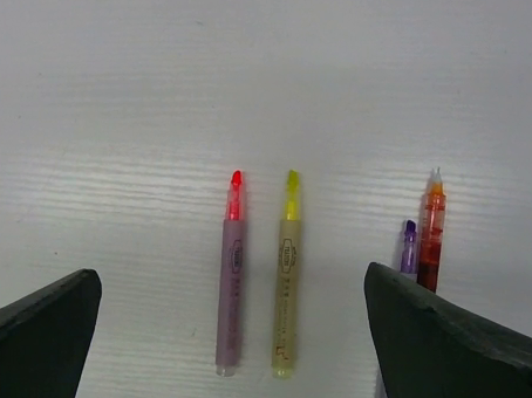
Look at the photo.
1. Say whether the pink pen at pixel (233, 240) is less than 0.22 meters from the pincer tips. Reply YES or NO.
YES.
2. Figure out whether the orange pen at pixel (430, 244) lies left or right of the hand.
It's right for the orange pen at pixel (430, 244).
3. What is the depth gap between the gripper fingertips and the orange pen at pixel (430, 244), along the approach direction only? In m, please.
0.054 meters or so.
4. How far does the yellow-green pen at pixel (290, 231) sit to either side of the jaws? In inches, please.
About 1.1 inches right, I think.
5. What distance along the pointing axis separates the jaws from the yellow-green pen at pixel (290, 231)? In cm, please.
That'd be 6.5 centimeters.
